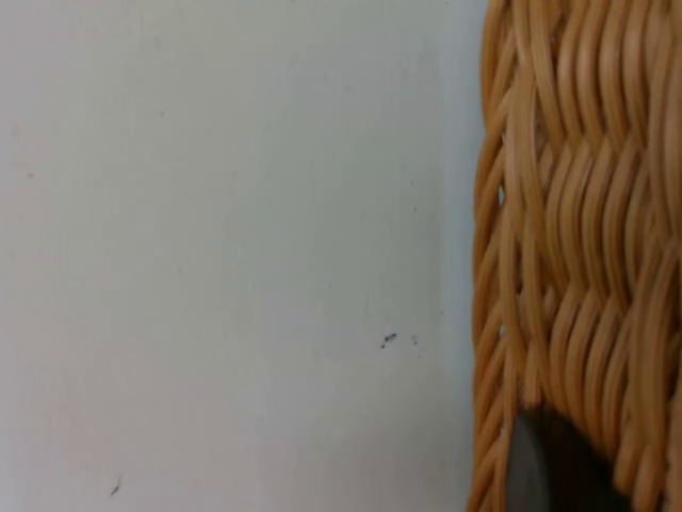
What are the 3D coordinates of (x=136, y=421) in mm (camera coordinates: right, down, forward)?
(-58, 43, 184)

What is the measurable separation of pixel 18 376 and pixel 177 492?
58mm

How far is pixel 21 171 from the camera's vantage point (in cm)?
16.0

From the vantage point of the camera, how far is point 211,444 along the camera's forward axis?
7.80 inches

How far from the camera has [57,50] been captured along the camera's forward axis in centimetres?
16.3

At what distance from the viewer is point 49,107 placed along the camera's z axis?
163mm

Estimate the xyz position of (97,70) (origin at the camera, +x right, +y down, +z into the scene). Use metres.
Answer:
(-0.063, -0.050, 0.169)

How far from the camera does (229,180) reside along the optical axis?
0.631 feet

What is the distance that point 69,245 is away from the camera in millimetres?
168

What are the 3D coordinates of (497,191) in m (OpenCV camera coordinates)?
(0.030, -0.015, 0.130)

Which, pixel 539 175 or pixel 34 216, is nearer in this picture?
pixel 539 175

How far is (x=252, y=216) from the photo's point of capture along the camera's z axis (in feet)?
0.643

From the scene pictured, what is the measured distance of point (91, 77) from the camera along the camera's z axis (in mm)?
168

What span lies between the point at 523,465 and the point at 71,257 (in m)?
0.122

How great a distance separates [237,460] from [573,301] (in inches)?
4.93

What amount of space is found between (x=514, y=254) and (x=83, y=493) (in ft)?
0.426

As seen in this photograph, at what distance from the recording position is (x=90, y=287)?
17.3 cm

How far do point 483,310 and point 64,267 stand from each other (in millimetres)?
106

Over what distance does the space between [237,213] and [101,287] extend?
0.044 meters

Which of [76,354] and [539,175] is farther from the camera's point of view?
[76,354]

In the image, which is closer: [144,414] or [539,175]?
[539,175]
